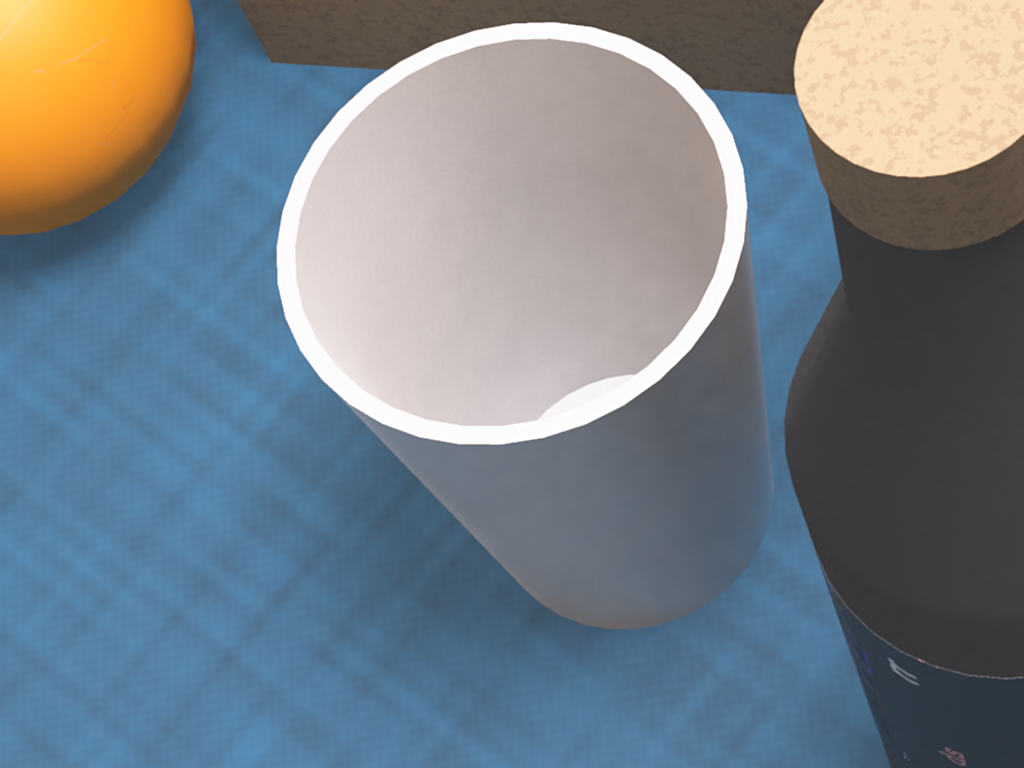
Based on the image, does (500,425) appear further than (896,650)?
Yes

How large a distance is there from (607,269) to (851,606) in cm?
14.0

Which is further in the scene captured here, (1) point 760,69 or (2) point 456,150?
(1) point 760,69

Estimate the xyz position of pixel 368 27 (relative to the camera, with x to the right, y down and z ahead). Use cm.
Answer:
(-3.0, -7.4, 63.6)

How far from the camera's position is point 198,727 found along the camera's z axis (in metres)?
0.592

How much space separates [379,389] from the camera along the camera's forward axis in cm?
53.3

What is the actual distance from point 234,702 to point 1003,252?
0.267 metres

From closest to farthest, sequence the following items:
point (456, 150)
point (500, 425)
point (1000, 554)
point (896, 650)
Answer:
point (1000, 554) → point (896, 650) → point (456, 150) → point (500, 425)

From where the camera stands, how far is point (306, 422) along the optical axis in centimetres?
61.7

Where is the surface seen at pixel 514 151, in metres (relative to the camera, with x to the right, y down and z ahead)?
(0.000, -0.041, 0.541)

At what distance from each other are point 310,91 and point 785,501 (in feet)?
0.471

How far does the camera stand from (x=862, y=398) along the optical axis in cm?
40.2

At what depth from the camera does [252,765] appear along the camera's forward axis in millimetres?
586

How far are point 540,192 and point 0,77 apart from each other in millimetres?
114

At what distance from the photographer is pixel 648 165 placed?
53.6 centimetres

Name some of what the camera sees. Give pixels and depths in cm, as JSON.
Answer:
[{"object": "cup", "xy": [538, 300], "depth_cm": 57.6}]

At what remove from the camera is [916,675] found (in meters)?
0.449

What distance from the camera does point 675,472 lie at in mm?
517
